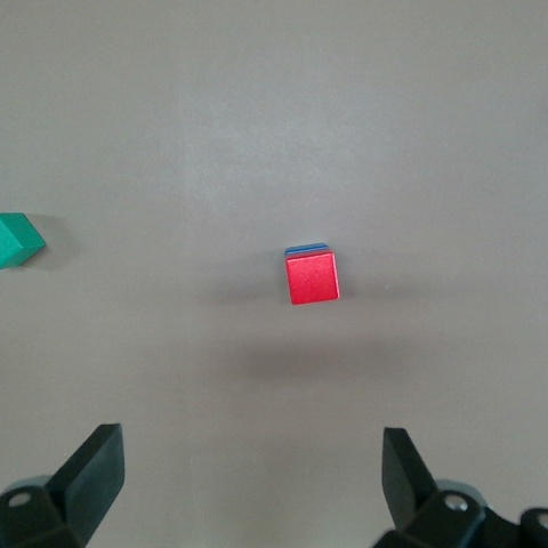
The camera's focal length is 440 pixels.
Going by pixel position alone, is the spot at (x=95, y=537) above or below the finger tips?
Below.

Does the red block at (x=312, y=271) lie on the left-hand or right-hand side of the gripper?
Right.

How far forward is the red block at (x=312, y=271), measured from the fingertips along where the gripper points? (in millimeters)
302mm.

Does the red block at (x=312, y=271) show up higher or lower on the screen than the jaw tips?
Higher.

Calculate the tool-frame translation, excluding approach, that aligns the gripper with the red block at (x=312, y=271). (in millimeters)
41mm to the right, 30mm up.

